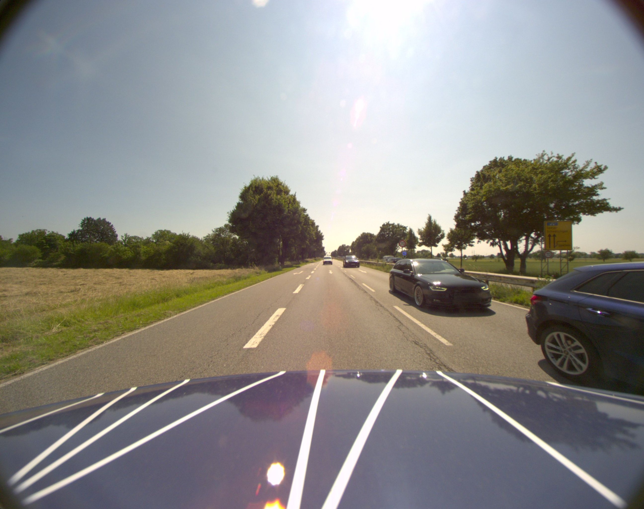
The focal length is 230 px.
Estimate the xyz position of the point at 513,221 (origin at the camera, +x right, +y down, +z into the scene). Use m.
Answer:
(18.66, -3.45, 22.18)

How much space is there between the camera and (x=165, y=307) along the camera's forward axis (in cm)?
841

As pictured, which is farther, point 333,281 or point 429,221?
point 429,221

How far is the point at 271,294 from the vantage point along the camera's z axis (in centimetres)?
1049

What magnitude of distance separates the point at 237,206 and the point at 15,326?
26.3m

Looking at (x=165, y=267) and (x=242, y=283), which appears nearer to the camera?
(x=242, y=283)

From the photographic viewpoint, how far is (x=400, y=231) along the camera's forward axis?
63.3 metres

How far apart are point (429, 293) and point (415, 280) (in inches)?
35.5

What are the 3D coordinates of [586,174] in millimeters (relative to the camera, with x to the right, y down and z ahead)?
(20430, -6376, 17557)

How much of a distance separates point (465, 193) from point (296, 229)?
23.5 meters

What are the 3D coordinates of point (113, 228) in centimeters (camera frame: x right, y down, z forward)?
(-6493, -874, 6992)

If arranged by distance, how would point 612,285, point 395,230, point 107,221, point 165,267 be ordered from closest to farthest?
1. point 612,285
2. point 165,267
3. point 395,230
4. point 107,221

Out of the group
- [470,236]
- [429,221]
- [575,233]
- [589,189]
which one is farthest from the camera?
[429,221]

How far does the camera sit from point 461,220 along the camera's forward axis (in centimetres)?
2832

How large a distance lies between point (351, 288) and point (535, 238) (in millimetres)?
22206

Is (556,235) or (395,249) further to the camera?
(395,249)

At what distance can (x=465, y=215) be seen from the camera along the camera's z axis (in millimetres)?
26217

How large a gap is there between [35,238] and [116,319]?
117m

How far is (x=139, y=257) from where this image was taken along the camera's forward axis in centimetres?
5298

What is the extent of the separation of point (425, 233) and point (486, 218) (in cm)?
2218

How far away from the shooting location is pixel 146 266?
5259cm

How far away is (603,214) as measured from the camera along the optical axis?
61.3ft

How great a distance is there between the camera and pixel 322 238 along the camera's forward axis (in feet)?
228
